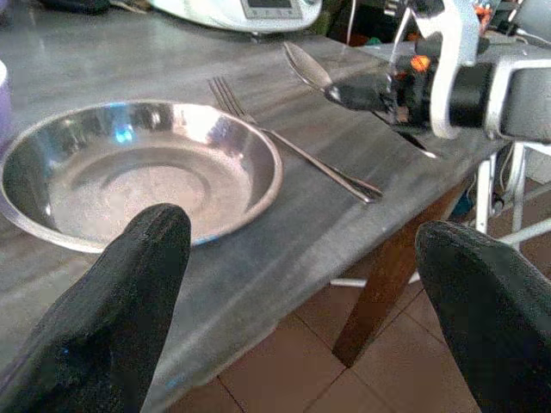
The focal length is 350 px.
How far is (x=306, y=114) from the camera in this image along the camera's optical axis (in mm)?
352

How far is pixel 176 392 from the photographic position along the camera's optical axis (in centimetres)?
14.0

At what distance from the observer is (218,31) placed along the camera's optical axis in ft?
1.773

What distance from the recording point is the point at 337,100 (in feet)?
0.995

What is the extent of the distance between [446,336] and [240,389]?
0.837 m

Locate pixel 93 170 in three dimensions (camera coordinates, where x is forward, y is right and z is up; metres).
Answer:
(0.219, -0.116, 0.022)

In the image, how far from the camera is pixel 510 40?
840 mm

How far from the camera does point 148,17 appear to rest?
544 mm

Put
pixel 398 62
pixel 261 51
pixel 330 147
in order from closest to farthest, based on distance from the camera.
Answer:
pixel 398 62 → pixel 330 147 → pixel 261 51

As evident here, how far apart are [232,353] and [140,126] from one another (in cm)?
17.2

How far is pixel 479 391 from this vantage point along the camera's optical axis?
73 mm

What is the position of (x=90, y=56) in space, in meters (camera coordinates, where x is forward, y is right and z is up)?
(0.396, -0.214, 0.170)

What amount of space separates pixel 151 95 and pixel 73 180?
153 millimetres

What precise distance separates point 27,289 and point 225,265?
91 mm

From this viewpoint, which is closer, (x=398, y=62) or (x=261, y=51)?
(x=398, y=62)

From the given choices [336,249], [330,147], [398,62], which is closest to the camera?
[336,249]

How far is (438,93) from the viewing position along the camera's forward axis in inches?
8.97

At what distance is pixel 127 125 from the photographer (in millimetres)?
245

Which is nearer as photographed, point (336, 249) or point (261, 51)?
point (336, 249)

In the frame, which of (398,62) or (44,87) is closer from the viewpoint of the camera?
(398,62)

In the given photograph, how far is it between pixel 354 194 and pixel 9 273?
0.680ft

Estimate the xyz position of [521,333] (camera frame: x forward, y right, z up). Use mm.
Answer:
(62, 43, -23)

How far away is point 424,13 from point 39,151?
0.829 ft
